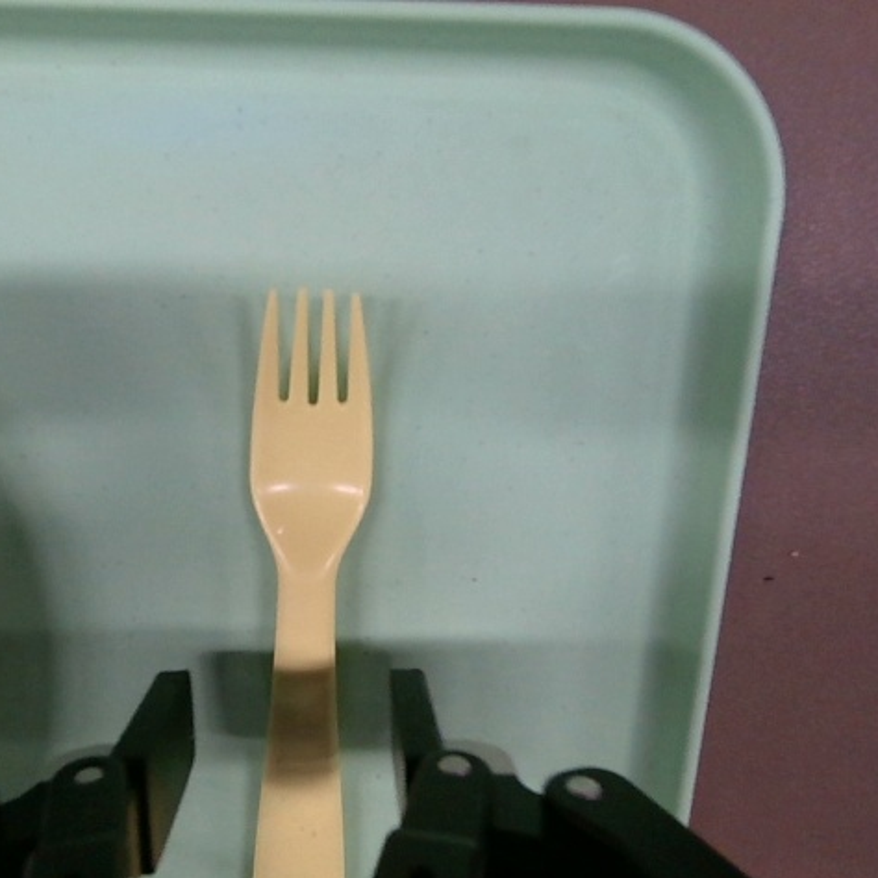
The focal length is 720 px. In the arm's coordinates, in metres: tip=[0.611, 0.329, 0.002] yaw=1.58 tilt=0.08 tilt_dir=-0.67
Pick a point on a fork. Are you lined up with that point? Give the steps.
Fork: at (310, 443)
Where the gripper would land: (290, 708)
Gap right in the picture ~ 0.006 m
Gap up in the picture ~ 0.063 m
Picture right, in the arm's axes = (cos(yaw), sin(yaw)) = (cos(1.58), sin(1.58)) = (-0.009, 1.000)
Picture up, in the arm's axes = (-sin(yaw), cos(yaw)) = (-1.000, -0.009)
Move = gap right * picture right + gap up * picture up = 0.006 * (-0.009, 1.000) + 0.063 * (-1.000, -0.009) = (-0.063, 0.005) m
Goal = tip + move = (0.611, 0.329) + (-0.063, 0.005) = (0.548, 0.334) m
Length of the move = sqrt((-0.063)**2 + 0.005**2) = 0.063 m
Lined up (within 0.02 m)? 0.063 >= 0.02, so no
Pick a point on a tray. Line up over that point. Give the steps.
Tray: at (26, 213)
Where the gripper would land: (290, 708)
Gap right in the picture ~ -0.052 m
Gap up in the picture ~ 0.109 m
Picture right, in the arm's axes = (cos(yaw), sin(yaw)) = (cos(1.58), sin(1.58)) = (-0.009, 1.000)
Picture up, in the arm's axes = (-sin(yaw), cos(yaw)) = (-1.000, -0.009)
Move = gap right * picture right + gap up * picture up = -0.052 * (-0.009, 1.000) + 0.109 * (-1.000, -0.009) = (-0.109, -0.053) m
Goal = tip + move = (0.611, 0.329) + (-0.109, -0.053) = (0.502, 0.276) m
Length of the move = sqrt((-0.109)**2 + (-0.053)**2) = 0.121 m
Lined up before moving (within 0.02 m)? 0.121 >= 0.02, so no
